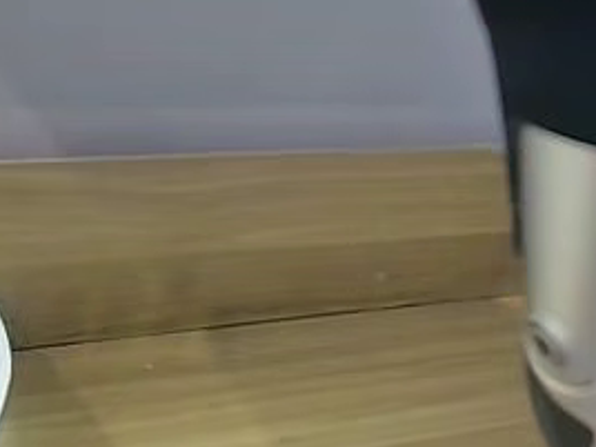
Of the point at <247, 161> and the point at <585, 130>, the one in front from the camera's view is the point at <585, 130>.
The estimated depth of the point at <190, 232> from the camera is 31.9cm.
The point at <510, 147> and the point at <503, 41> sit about 1.3cm from each other.
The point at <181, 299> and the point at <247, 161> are 7.2cm apart.
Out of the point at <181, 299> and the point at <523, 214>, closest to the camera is the point at <523, 214>.
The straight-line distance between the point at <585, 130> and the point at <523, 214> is 1.5cm.
